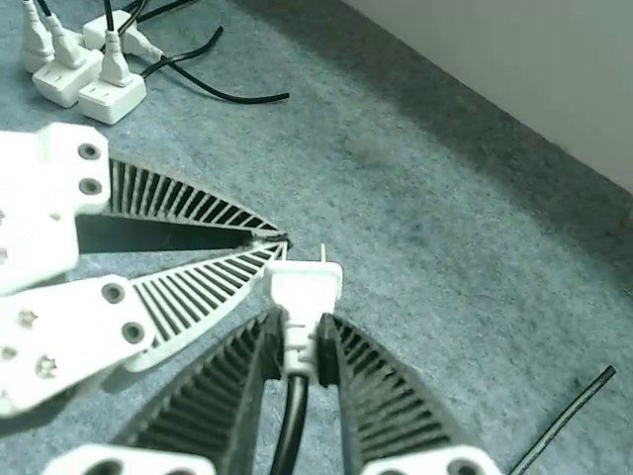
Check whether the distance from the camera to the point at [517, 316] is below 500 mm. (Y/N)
Y.
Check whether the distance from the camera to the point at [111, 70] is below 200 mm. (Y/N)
N.
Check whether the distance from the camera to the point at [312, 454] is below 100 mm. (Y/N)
N.
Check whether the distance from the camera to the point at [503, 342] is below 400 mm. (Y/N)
Y.
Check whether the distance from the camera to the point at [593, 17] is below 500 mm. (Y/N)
Y.
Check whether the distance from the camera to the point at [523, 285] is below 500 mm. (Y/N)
Y.
